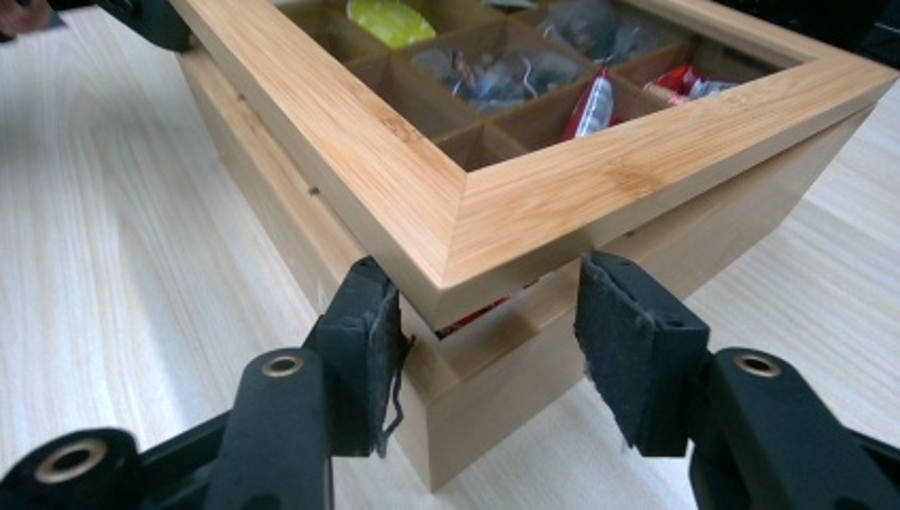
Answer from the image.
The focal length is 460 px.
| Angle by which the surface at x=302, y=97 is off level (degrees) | 5 |
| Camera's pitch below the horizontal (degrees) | 49 |
